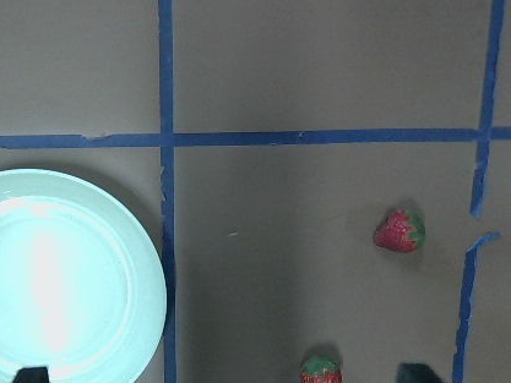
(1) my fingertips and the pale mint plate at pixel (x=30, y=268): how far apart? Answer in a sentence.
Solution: The gap between the jaw tips and the pale mint plate at pixel (x=30, y=268) is about 0.312m.
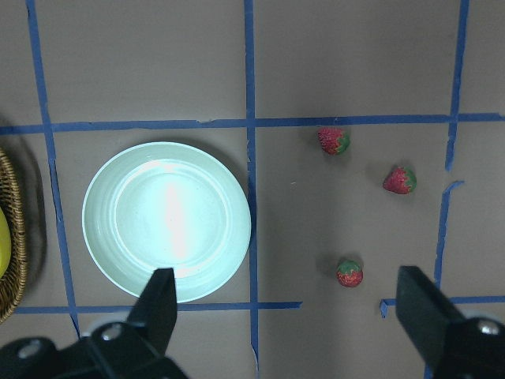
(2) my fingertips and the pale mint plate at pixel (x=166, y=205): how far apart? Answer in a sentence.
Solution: The gap between the jaw tips and the pale mint plate at pixel (x=166, y=205) is about 0.313m.
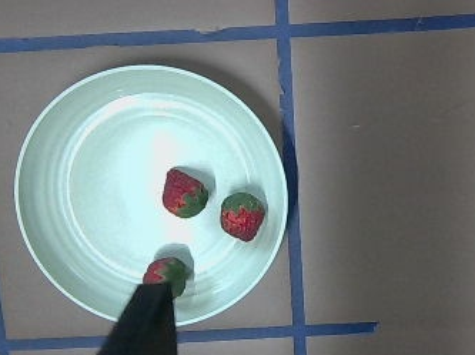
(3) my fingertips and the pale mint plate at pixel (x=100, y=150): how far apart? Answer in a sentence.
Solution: The gap between the jaw tips and the pale mint plate at pixel (x=100, y=150) is about 0.381m.
